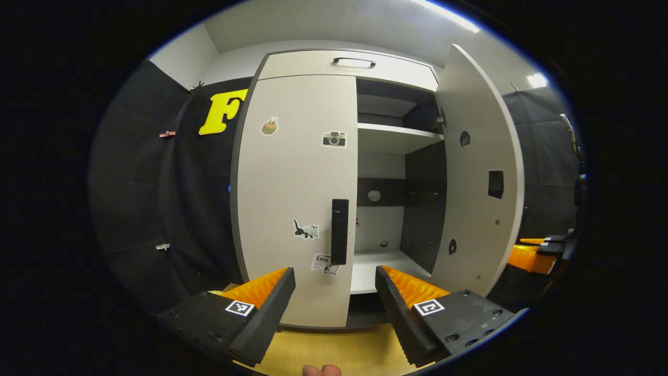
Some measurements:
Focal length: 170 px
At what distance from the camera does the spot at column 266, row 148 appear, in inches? From where the picture was taken, the spot at column 266, row 148 is about 12.5 inches away.
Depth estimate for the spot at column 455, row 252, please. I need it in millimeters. The spot at column 455, row 252 is at a depth of 264 millimeters.
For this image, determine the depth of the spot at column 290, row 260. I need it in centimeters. From the viewpoint of this photo, the spot at column 290, row 260 is 32.7 centimeters away.
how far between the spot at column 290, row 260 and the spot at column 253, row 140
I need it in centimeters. The real-world distance between the spot at column 290, row 260 and the spot at column 253, row 140 is approximately 30.5 centimeters.
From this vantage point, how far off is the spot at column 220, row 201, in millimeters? The spot at column 220, row 201 sits 662 millimeters from the camera.
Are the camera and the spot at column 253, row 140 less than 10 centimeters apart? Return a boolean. False
